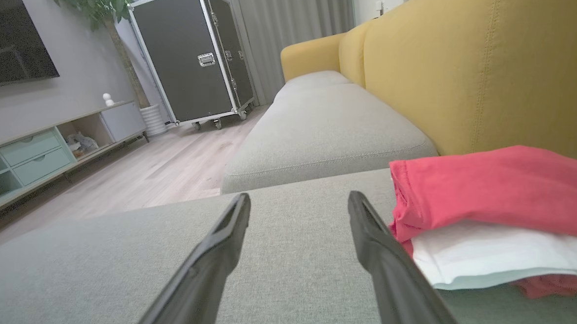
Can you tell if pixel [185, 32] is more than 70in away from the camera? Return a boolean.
True
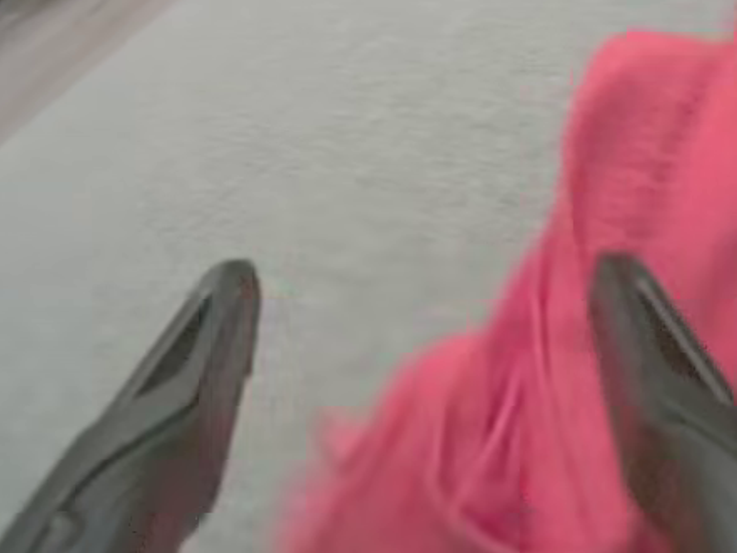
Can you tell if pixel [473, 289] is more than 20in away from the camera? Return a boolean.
False
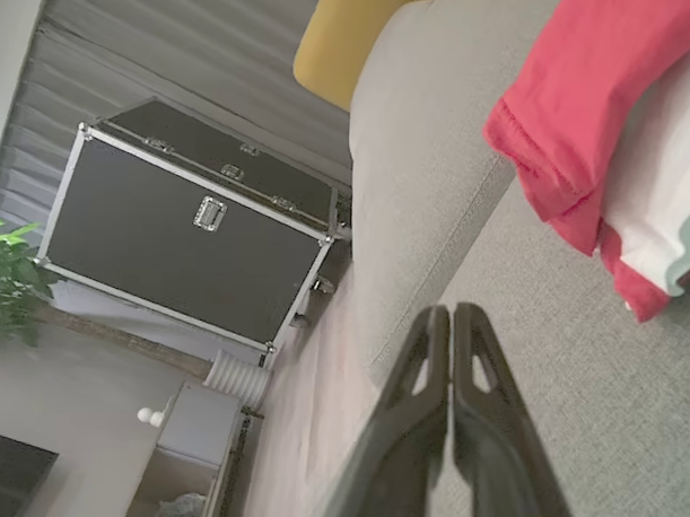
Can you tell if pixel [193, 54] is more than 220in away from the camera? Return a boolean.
False
